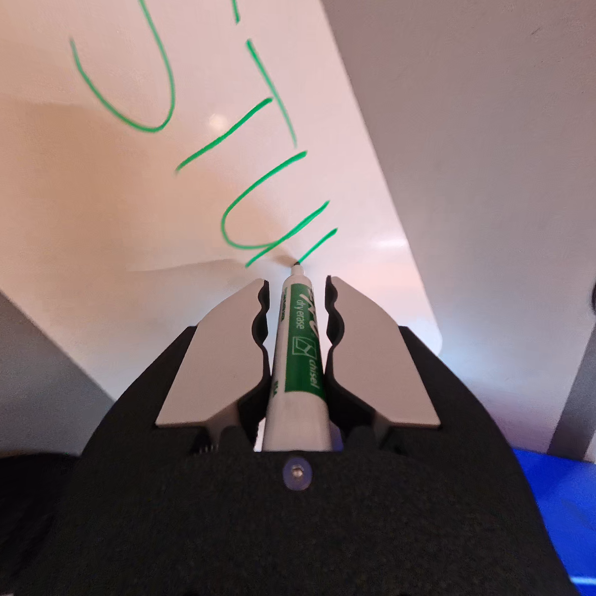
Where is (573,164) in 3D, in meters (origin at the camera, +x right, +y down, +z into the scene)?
(0.179, -0.087, 0.162)

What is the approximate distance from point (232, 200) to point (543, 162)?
0.198m

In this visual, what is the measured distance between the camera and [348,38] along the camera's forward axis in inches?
5.06

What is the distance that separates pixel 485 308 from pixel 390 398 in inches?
6.72

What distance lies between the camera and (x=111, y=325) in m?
0.161

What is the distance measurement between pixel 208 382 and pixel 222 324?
0.026 metres

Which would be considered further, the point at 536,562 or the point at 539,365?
the point at 539,365

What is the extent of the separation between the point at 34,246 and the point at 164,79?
11.6 centimetres

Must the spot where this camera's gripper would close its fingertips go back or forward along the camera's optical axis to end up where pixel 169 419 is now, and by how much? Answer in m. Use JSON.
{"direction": "back", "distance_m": 0.081}

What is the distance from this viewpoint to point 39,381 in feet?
0.551

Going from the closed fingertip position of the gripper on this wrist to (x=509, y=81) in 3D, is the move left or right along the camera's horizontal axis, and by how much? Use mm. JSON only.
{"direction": "right", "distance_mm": 121}

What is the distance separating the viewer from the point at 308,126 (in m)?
0.139

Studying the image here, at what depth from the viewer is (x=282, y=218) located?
0.500 feet

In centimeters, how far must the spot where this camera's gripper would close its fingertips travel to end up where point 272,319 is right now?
4.0

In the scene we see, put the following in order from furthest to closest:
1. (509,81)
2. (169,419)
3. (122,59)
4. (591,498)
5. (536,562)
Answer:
(591,498) > (509,81) > (122,59) > (169,419) > (536,562)

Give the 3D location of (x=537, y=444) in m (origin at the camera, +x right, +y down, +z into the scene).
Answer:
(0.238, 0.146, 0.248)

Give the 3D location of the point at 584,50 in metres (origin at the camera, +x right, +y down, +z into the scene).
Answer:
(0.163, -0.141, 0.142)

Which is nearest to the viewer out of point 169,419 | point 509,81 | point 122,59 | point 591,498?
point 169,419

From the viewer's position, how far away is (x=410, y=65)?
0.444ft

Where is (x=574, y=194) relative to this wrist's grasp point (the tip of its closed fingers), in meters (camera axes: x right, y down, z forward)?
(0.187, -0.062, 0.025)

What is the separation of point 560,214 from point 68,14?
11.81 inches

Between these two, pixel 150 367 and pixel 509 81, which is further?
pixel 509 81

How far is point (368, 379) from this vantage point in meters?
0.073

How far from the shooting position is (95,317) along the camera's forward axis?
159 millimetres

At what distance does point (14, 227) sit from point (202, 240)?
0.099 m

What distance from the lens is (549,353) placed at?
21.2 cm
